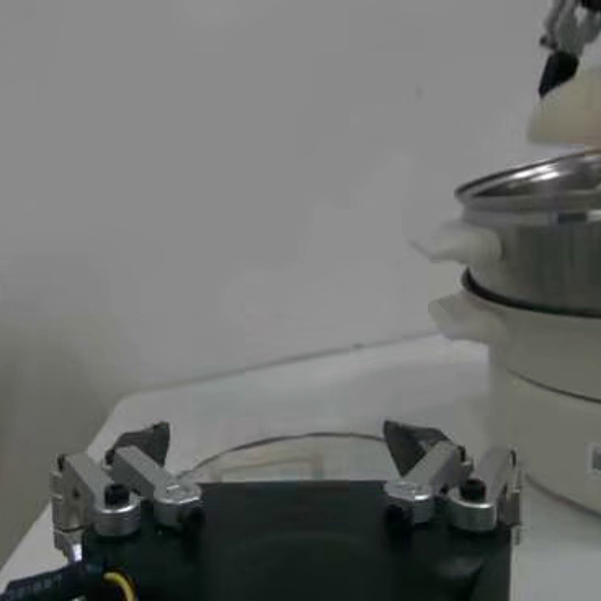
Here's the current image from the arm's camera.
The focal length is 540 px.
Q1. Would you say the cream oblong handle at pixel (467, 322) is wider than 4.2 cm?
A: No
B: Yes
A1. A

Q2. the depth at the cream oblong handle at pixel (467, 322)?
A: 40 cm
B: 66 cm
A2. A

